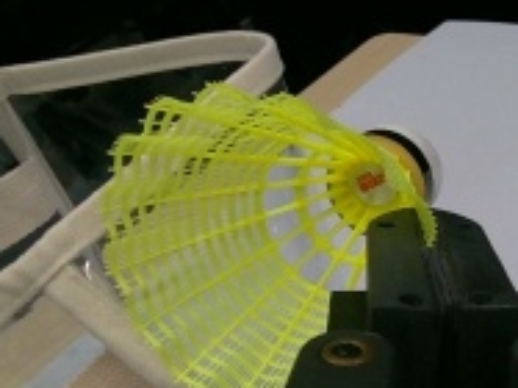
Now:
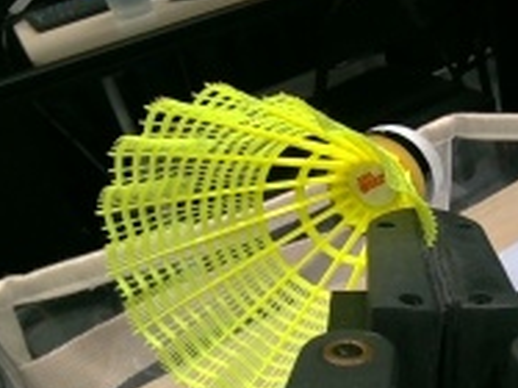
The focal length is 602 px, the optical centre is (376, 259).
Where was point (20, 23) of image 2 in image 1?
out of view
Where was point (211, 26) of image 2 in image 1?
out of view
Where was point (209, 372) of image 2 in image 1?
moved
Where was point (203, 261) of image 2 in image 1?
moved
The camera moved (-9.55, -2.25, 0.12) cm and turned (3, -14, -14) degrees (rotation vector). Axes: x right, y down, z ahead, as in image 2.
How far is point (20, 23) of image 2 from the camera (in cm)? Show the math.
Match in image 1: out of view, so can't triangulate
Depth by eye ~ 122.2 cm
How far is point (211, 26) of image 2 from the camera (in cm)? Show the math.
Match in image 1: out of view, so can't triangulate
Depth by eye ~ 96.4 cm
